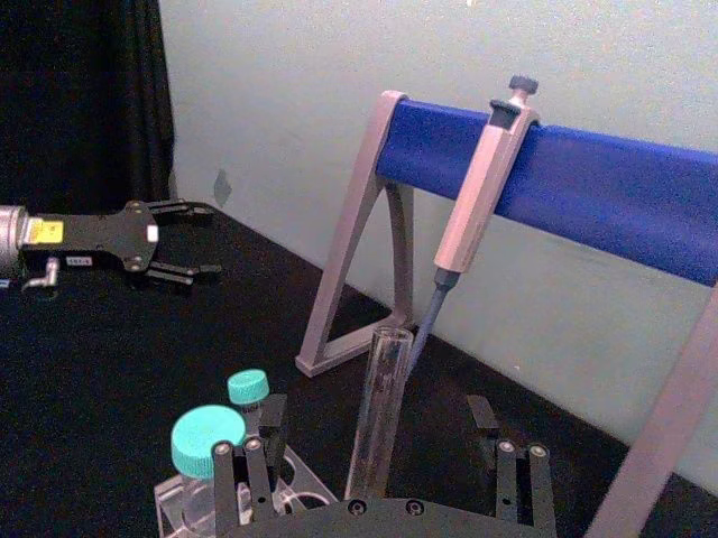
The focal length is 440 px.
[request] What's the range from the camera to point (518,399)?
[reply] about 44.8 centimetres
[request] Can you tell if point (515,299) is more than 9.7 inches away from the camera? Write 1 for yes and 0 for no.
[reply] 1
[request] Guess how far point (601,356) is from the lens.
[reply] about 41.3 centimetres
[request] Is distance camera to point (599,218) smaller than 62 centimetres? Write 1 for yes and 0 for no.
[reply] 1
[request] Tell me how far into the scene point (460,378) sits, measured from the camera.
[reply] about 46.9 centimetres
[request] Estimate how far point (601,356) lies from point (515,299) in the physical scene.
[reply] about 9.6 centimetres
